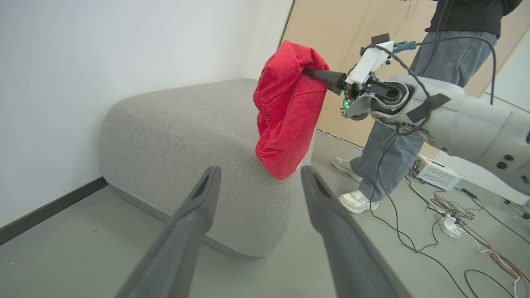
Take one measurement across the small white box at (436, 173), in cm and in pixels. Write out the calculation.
True size ≈ 18.4 cm
Edge pixels: (432, 184), (441, 163)
Apparent size = √((441 - 432)² + (184 - 163)²) = 23 px
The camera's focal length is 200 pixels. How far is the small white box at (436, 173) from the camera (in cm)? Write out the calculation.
Distance = focal length · true size / apparent size = 200 · 18.4 / 23 = 160.0 cm
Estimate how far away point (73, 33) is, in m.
0.393
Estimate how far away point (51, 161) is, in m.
0.472
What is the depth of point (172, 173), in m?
0.468
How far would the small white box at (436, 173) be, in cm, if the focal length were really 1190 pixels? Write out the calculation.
Distance = focal length · true size / apparent size = 1190 · 18.4 / 23 = 952.0 cm
